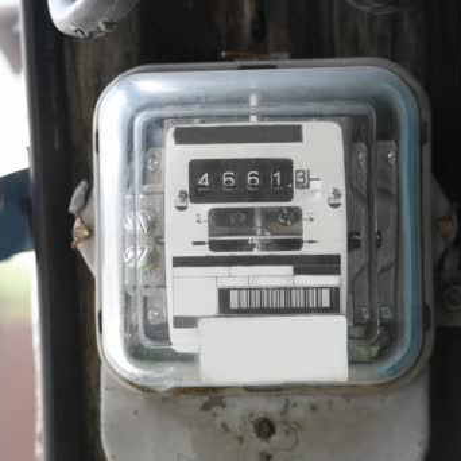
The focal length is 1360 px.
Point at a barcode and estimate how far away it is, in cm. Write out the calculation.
Location: (279, 301)
Endpoints: (219, 301), (339, 299)
Apparent span = √((339 - 219)² + (301 - 299)²) = 120 px
Real span ≈ 4.5 cm
Depth = focal length × real span / apparent span = 1360 × 4.5 / 120 = 51.0 cm
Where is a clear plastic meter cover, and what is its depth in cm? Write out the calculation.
Location: (262, 225)
Endpoints: (100, 255), (426, 190)
Apparent span = √((426 - 100)² + (255 - 190)²) = 332 px
Real span ≈ 12.7 cm
Depth = focal length × real span / apparent span = 1360 × 12.7 / 332 = 52.0 cm
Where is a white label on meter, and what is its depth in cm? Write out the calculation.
Location: (256, 240)
Endpoints: (246, 124), (272, 380)
Apparent span = √((272 - 246)² + (380 - 124)²) = 257 px
Real span ≈ 9.7 cm
Depth = focal length × real span / apparent span = 1360 × 9.7 / 257 = 51.3 cm
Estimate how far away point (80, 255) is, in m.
0.567
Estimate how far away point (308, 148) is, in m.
0.510
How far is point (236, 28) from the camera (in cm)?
55.8
